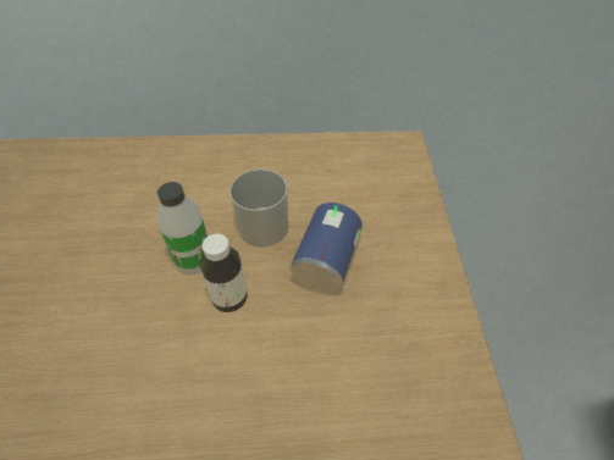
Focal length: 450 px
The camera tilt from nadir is 38 deg.
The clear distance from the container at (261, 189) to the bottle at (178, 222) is 4.5cm.
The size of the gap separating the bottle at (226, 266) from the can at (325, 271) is 6.1cm.
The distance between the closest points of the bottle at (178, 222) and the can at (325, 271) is 12.1cm.
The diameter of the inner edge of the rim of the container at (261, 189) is 7.7cm.
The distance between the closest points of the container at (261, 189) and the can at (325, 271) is 3.7cm.
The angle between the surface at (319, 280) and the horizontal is 90 deg.
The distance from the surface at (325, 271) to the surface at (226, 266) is 12.5cm.
